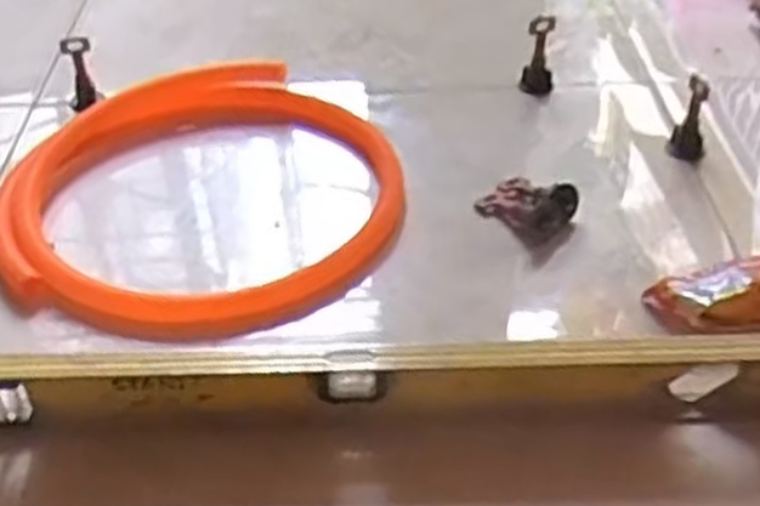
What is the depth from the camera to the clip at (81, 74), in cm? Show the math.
Edges: (70, 36), (85, 109)
Actual size across the line of sight ≈ 7.1 cm
Apparent size = sqrt((85 - 70)^2 + (109 - 36)^2) = 75 px
Focal length ≈ 980 px
Distance from the camera = focal length * actual size / apparent size = 980 * 7.1 / 75 = 92.8 cm
